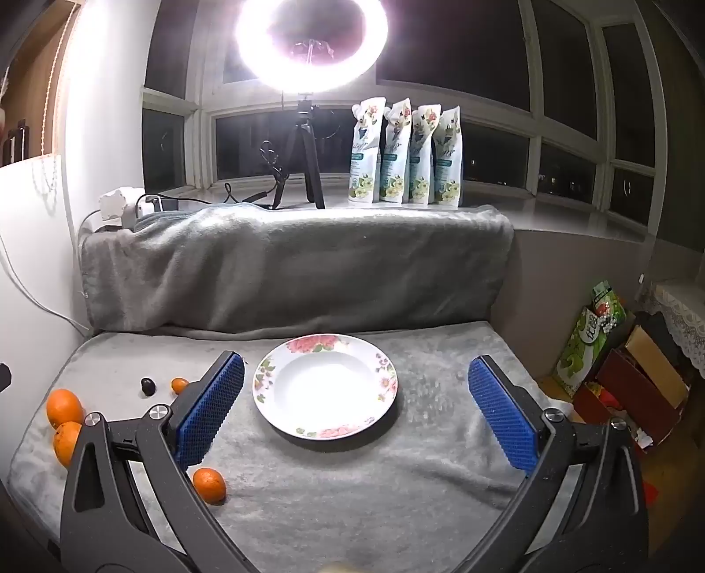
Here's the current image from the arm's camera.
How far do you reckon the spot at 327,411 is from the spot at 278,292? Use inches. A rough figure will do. 8
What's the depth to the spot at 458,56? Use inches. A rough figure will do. 35
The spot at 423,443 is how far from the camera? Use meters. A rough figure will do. 0.26
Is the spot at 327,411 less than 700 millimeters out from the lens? yes
